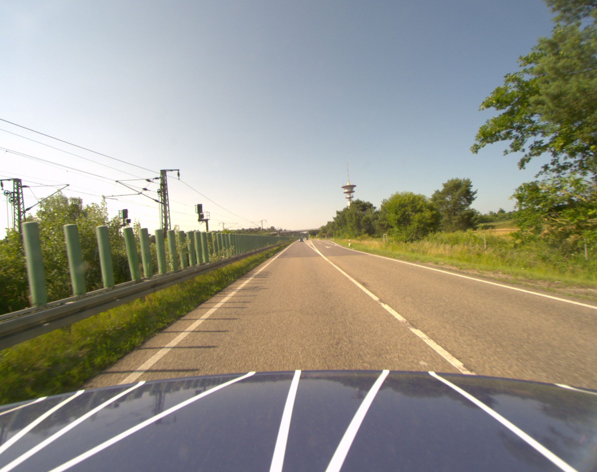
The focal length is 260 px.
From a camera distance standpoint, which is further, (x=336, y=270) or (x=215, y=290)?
(x=336, y=270)

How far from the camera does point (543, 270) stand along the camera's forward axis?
29.4 feet

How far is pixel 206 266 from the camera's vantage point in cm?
1030

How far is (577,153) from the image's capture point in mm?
9836

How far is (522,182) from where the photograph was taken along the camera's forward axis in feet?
38.2

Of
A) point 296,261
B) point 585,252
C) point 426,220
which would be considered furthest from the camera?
point 426,220

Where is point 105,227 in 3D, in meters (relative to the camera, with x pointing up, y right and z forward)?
(0.29, -7.40, 9.93)

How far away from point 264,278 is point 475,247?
1208 cm

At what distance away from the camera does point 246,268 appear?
45.1 feet

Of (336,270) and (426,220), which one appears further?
(426,220)

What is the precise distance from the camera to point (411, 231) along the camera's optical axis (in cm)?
2379

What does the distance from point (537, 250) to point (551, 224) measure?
9.56 feet

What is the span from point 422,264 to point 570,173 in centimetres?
609

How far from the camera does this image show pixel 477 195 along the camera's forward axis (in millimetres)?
75651

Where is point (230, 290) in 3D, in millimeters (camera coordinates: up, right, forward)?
(-1800, -2251, 8544)

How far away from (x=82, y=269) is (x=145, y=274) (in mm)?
2411

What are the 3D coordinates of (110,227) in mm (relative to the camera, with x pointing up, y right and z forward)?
(291, -7205, 9916)

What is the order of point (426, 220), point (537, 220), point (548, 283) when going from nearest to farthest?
point (548, 283), point (537, 220), point (426, 220)

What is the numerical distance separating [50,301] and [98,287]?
232 centimetres

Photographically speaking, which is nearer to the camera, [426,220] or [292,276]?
[292,276]

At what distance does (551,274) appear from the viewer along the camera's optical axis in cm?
852

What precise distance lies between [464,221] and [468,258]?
246 feet

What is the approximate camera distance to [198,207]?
116 feet
